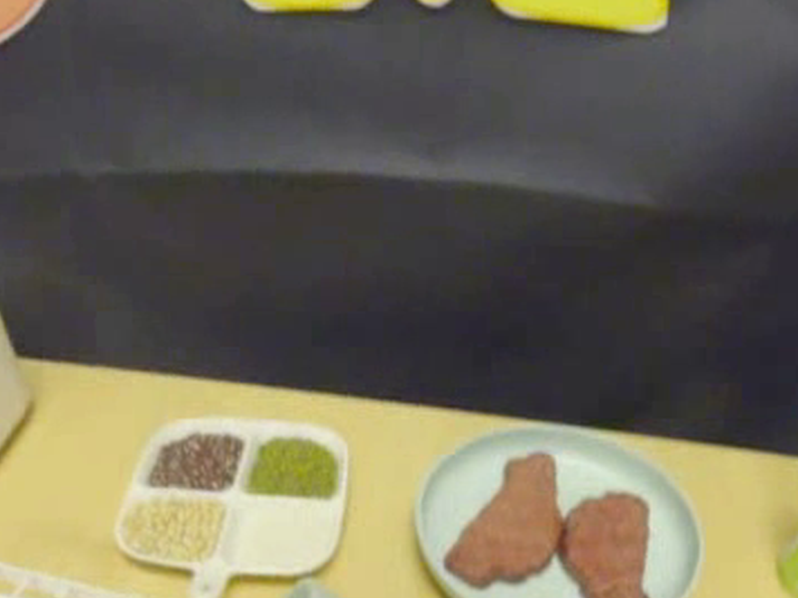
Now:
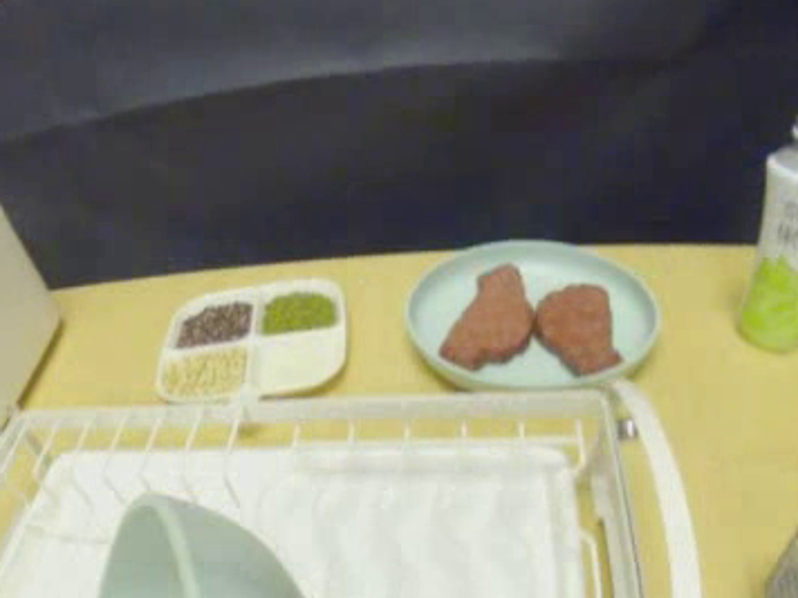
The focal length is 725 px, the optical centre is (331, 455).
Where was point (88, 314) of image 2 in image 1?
[59, 407]
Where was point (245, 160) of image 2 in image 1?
[273, 256]
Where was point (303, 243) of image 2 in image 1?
[318, 367]
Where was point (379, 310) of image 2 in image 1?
[388, 484]
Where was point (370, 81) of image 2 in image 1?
[437, 194]
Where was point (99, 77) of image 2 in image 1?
[131, 129]
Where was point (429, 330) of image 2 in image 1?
[439, 527]
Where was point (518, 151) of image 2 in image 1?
[582, 302]
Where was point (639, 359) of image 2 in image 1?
out of view
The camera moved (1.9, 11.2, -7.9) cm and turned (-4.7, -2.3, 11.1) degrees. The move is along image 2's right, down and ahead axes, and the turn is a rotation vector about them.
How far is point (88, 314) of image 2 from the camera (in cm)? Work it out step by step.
Same point in image 1: (59, 407)
Lens distortion: too large to triangulate
Depth ≈ 72.5 cm
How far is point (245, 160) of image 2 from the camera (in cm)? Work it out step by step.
Same point in image 1: (273, 256)
Lens distortion: too large to triangulate
Depth ≈ 72.1 cm
